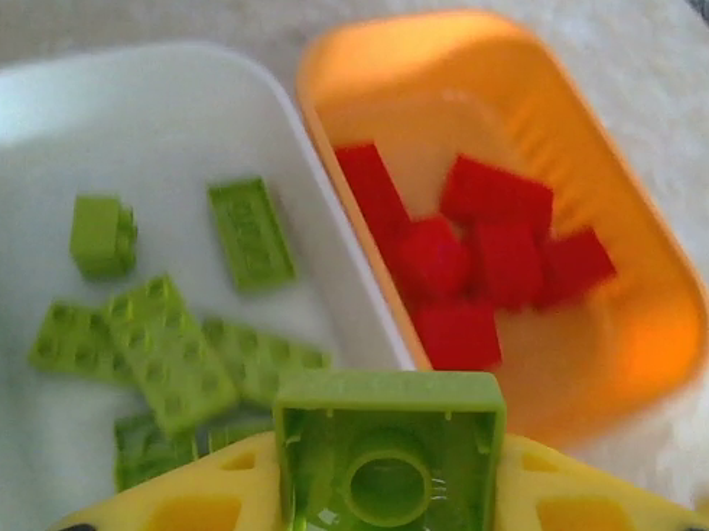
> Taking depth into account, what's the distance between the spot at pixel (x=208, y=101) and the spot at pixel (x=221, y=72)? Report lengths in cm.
2.1 centimetres
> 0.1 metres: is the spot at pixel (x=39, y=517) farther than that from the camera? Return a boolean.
true
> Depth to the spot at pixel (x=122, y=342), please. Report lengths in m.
0.238 metres
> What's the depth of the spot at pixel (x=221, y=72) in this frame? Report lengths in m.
0.291 metres
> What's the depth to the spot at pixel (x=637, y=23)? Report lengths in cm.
47.1 centimetres
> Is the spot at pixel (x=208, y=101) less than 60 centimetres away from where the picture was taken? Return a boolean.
true
